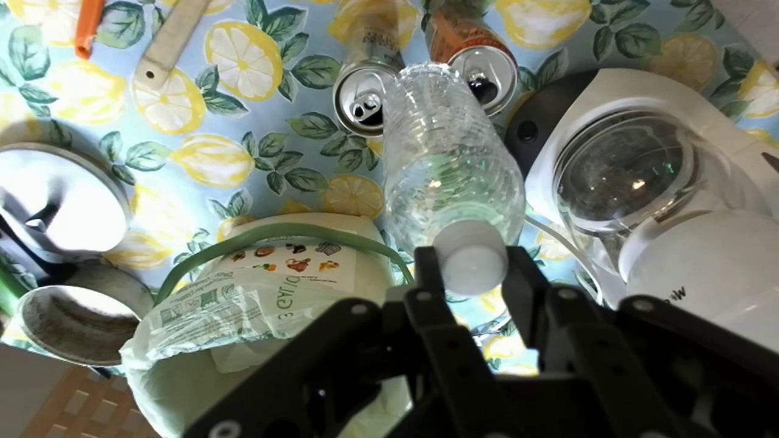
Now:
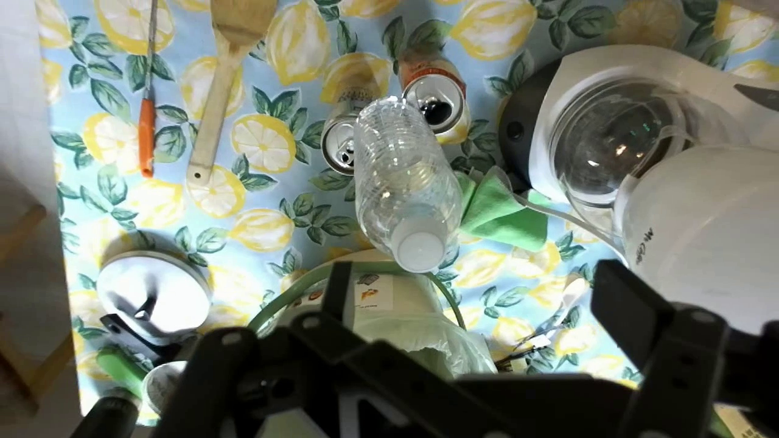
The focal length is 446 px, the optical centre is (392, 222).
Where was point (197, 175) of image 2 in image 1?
[149, 74]
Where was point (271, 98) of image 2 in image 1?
[269, 10]
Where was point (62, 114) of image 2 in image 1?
out of view
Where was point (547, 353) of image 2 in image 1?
hidden
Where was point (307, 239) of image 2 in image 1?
[264, 185]
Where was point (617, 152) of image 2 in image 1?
[634, 186]
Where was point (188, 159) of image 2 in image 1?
[142, 51]
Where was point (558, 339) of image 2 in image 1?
[489, 343]
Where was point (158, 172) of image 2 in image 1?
[97, 55]
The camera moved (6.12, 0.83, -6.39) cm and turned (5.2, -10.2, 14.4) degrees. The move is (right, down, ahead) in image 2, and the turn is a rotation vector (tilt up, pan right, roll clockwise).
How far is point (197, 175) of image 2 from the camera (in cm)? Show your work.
In image 1: (149, 74)
Lens distortion: small
With the camera's turn undone = (149, 74) rotated by (-5.2, 10.2, -14.4) degrees = (226, 176)
Disparity in x = 226 - 197 = 29 px
Pixels from centre = 226 - 392 = -166 px
Depth = (focal length * move right - pixels from centre * move ahead) / disparity = (446 * 6.12 - (-166) * (-6.39)) / 29 = (2729.52 - 1060.74) / 29 = 1668.78 / 29 = 57.5 cm
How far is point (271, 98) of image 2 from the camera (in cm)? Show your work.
In image 1: (269, 10)
Lens distortion: small
With the camera's turn undone = (269, 10) rotated by (-5.2, 10.2, -14.4) degrees = (313, 89)
Disparity in x = 313 - 271 = 42 px
Pixels from centre = 313 - 392 = -79 px
Depth = (focal length * move right - pixels from centre * move ahead) / disparity = (446 * 6.12 - (-79) * (-6.39)) / 42 = (2729.52 - 504.81) / 42 = 2224.71 / 42 = 53.0 cm
